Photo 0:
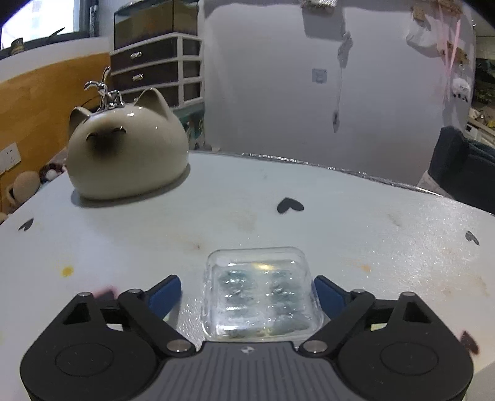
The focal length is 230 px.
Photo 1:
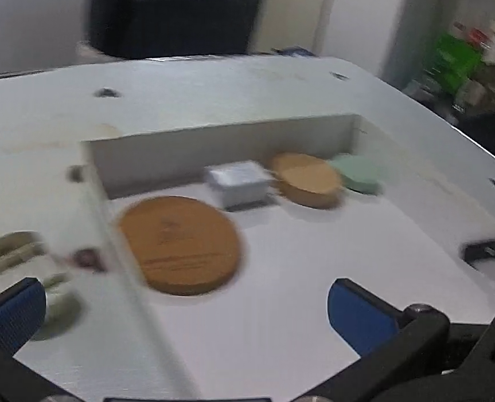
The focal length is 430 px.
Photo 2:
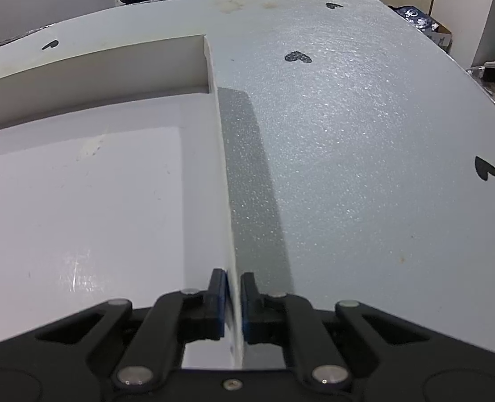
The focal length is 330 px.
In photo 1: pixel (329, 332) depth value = 276 millimetres.
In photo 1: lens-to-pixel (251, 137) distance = 396 millimetres.
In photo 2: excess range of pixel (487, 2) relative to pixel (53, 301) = 810 millimetres.
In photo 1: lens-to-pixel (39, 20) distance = 951 millimetres.
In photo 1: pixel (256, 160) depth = 413 millimetres.
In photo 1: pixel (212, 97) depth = 530 millimetres.
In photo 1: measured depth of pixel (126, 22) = 677 millimetres.
